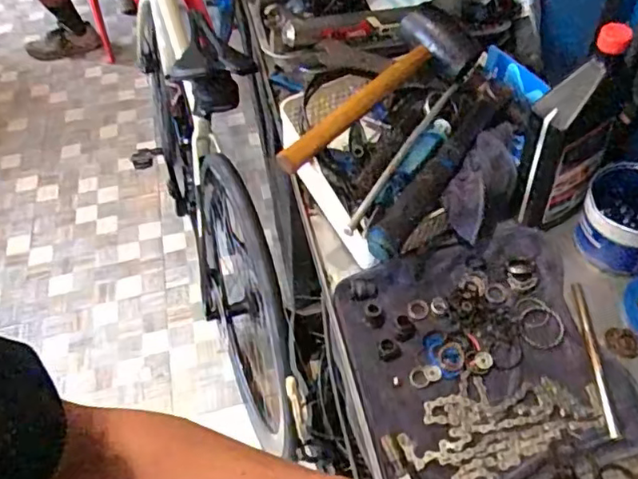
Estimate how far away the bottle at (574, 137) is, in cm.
65.6
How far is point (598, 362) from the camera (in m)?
0.638
